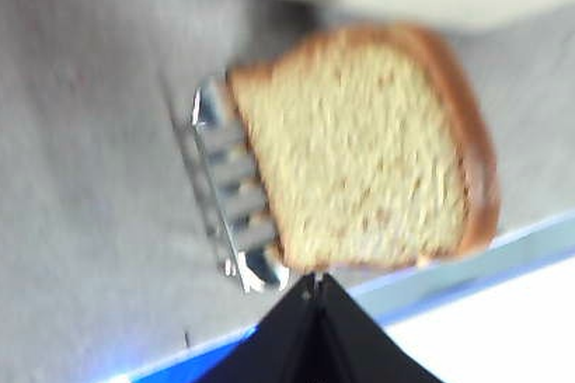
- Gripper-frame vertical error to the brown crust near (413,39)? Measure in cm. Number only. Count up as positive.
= 2.8
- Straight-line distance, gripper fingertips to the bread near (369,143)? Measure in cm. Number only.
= 16.2
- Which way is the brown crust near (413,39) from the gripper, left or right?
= right
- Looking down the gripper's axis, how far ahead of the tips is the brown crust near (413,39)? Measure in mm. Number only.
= 157
